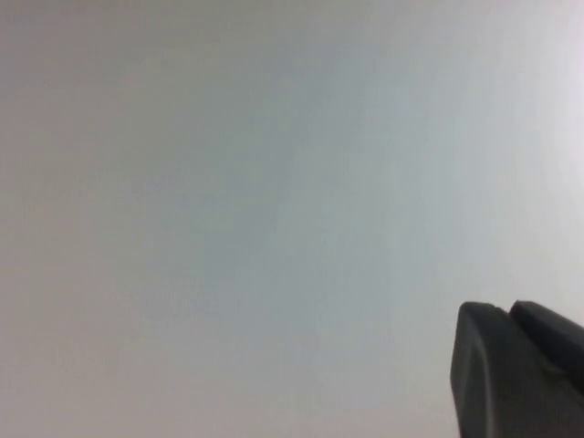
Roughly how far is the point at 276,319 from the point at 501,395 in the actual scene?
55.0 centimeters.
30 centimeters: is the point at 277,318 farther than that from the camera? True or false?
True.
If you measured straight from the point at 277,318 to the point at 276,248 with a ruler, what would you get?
7.9 centimeters.
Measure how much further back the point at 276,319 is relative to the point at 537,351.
52.9 centimeters.
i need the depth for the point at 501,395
7.6 centimeters.
